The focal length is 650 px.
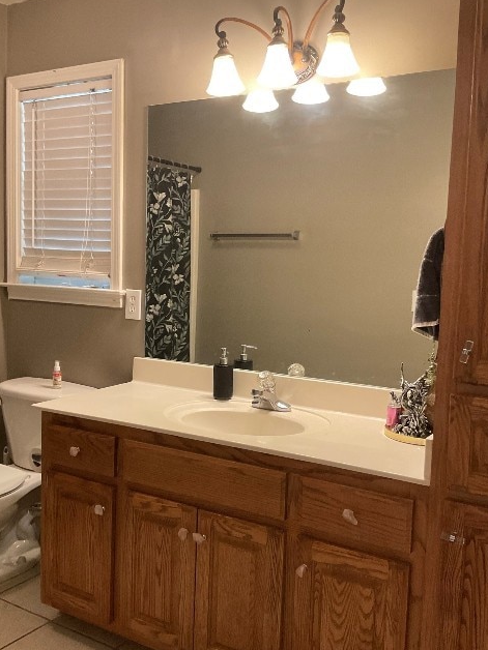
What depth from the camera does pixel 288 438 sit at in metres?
1.85

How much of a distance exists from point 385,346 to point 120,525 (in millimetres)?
1026

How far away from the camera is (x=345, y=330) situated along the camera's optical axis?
2172 mm

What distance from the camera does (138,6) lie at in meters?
2.54

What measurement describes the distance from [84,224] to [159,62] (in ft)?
2.37

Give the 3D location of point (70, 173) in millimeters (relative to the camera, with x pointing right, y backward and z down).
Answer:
(-739, -2781, -648)

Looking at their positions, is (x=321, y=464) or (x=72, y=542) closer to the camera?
(x=321, y=464)

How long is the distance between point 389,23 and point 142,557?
1831 millimetres

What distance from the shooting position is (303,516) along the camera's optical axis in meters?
1.74

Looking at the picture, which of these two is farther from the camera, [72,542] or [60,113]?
[60,113]

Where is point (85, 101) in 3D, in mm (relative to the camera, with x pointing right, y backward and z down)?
(-659, -2713, -928)

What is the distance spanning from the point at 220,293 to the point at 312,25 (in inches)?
37.9

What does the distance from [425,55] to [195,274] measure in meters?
1.09

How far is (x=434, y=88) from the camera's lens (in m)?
1.98

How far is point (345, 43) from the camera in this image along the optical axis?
2.02 m

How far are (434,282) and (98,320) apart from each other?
60.5 inches

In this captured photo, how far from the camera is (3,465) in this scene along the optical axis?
2.70 metres

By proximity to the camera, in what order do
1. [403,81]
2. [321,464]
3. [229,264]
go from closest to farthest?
[321,464] < [403,81] < [229,264]

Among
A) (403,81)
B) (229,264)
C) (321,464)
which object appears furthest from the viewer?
(229,264)

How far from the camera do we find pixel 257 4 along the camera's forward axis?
2.26m

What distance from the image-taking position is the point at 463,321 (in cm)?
150

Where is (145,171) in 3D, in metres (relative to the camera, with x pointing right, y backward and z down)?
(-0.39, -2.57, -0.61)

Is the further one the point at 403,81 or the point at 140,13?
the point at 140,13
